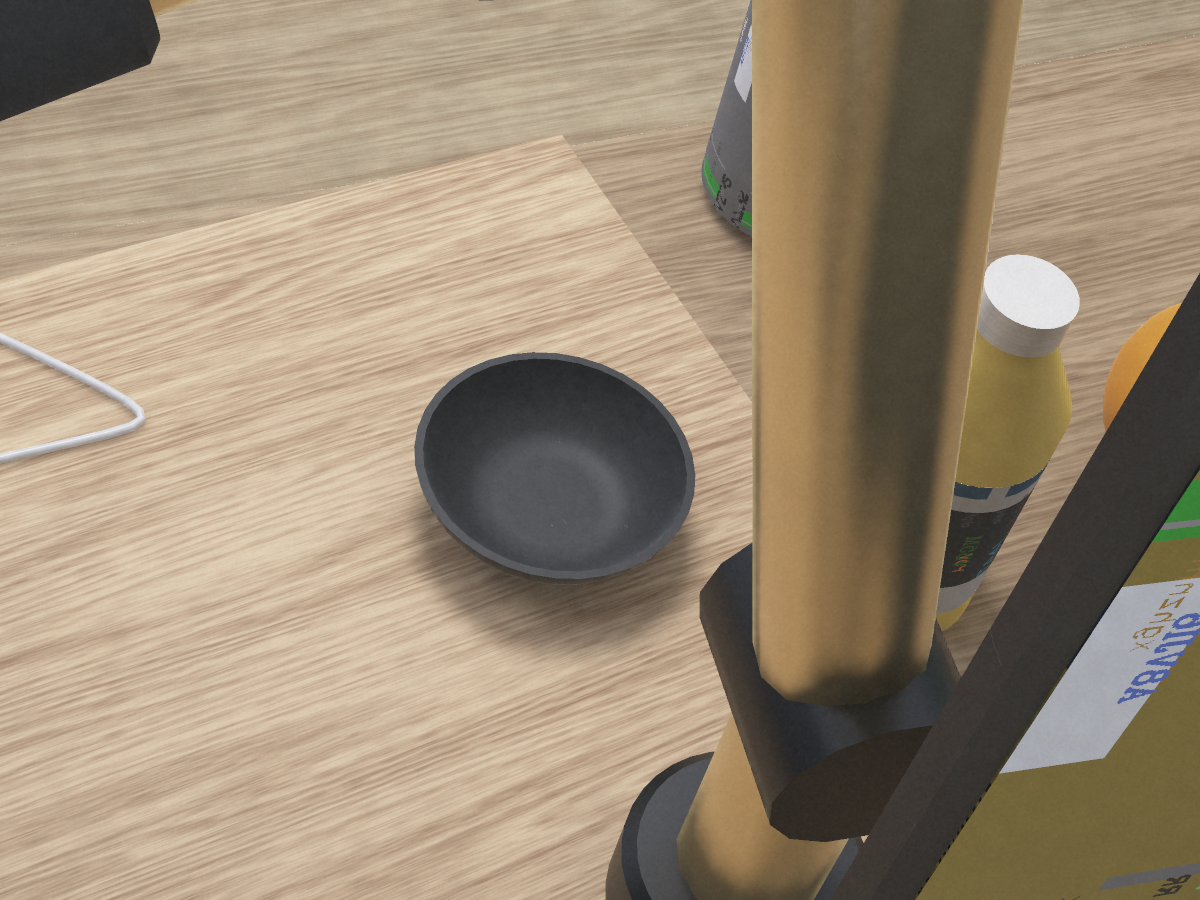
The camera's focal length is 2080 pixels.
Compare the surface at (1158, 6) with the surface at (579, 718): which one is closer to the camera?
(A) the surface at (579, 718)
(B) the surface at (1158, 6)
(A)
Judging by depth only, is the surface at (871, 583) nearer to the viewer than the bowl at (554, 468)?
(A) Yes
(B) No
(A)
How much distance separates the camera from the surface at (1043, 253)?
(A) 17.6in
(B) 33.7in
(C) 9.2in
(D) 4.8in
(B)
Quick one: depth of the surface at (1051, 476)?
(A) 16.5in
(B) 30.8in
(B)
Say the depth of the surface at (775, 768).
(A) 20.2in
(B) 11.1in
(A)
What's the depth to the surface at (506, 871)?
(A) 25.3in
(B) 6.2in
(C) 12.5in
(A)
